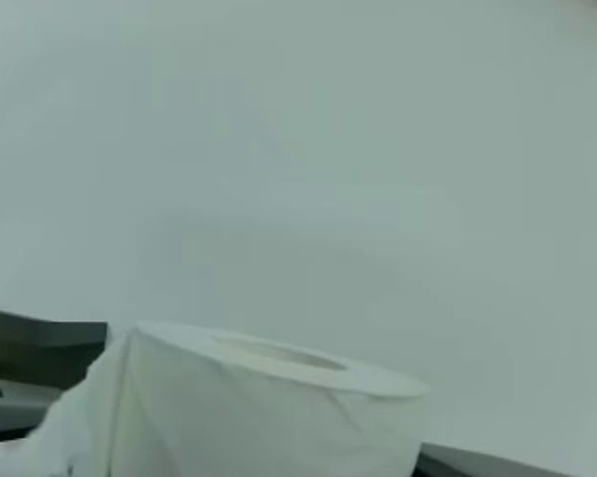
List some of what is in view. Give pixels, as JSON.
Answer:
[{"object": "new roll", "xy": [245, 439]}]

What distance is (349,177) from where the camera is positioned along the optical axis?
0.29 m

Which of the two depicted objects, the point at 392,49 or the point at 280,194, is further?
the point at 392,49

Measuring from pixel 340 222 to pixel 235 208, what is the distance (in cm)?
9.9

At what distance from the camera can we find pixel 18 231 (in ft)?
0.84

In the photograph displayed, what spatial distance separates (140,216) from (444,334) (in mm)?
318

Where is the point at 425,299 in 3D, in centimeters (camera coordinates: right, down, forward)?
(12.1, 5.4, 26.7)

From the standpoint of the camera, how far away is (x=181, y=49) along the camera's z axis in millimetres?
324

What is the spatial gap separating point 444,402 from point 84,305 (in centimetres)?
37.3

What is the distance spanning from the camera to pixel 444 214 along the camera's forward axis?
0.951ft

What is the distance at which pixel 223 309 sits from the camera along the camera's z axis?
25.1 cm

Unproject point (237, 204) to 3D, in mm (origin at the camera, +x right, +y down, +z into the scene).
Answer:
(-57, -33, 276)

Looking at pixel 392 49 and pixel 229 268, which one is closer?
pixel 229 268

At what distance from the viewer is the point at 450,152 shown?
0.31 metres

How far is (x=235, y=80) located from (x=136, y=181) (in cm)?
15.6

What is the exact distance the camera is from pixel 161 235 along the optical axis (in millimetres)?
264

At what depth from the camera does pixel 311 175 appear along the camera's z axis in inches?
11.32
